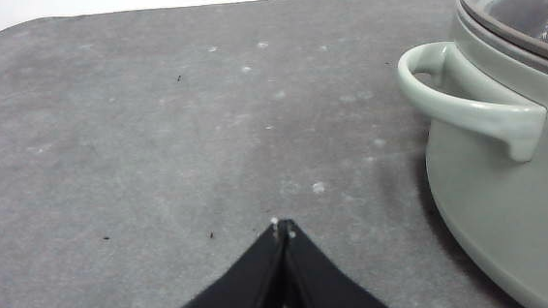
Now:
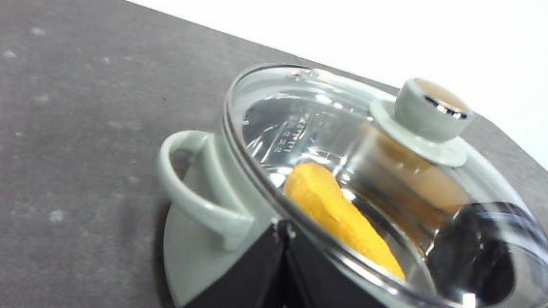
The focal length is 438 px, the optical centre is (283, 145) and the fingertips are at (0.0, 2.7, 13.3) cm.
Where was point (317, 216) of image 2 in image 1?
out of view
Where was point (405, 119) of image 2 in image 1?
out of view
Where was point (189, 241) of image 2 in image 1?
[464, 167]
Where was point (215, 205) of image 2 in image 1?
[485, 103]
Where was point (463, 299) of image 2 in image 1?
out of view
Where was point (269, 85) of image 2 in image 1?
out of view
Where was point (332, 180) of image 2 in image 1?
out of view
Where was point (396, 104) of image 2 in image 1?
out of view
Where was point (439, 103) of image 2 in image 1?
out of view
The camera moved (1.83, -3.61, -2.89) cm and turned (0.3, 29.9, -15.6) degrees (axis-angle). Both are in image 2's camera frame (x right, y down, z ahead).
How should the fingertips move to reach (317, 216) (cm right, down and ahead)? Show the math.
Same point in image 1: out of view, so can't triangulate
Estimated depth ≈ 32.5 cm
Right of the camera = (x − centre x) × depth ÷ focal length = (317 − 283) × 32.5 ÷ 438 = 2.5 cm
Down from the camera = (y − centre y) × depth ÷ focal length = (216 − 145) × 32.5 ÷ 438 = 5.3 cm
Offset = (right, down, depth) − fingertips = (2.5, 5.3, 32.5) − (0.0, 2.7, 13.3) = (2.5, 2.6, 19.2) cm
Between the fingers? no
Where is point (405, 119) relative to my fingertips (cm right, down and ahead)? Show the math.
Same point in image 1: out of view, so can't triangulate
Estimated depth ≈ 27.2 cm
Right of the camera = (x − centre x) × depth ÷ focal length = (405 − 283) × 27.2 ÷ 438 = 7.6 cm
Down from the camera = (y − centre y) × depth ÷ focal length = (119 − 145) × 27.2 ÷ 438 = -1.6 cm
Offset = (right, down, depth) − fingertips = (7.6, -1.6, 27.2) − (0.0, 2.7, 13.3) = (7.6, -4.3, 13.9) cm
Between the fingers? no
